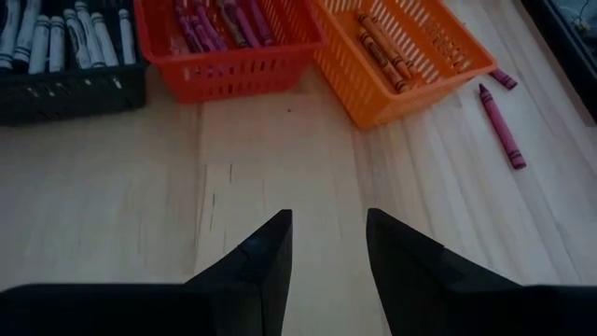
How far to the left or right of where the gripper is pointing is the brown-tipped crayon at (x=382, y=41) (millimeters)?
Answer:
The left-right offset of the brown-tipped crayon at (x=382, y=41) with respect to the end effector is 67 millimeters to the right.
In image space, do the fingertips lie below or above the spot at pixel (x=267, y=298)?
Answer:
The fingertips appear above the spot at pixel (x=267, y=298) in the frame.
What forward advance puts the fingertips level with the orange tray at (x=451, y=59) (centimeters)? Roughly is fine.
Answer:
Depth-wise, along the approach, the orange tray at (x=451, y=59) lies in front of the fingers by 18 centimeters.
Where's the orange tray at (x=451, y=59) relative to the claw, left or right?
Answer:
To line up with the orange tray at (x=451, y=59), the gripper must shift right.
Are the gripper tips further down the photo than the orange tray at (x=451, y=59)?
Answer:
Yes.
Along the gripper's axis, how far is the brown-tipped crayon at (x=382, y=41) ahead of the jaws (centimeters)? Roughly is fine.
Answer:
Along the tool axis, the brown-tipped crayon at (x=382, y=41) sits beyond the tool tip by 22 centimeters.
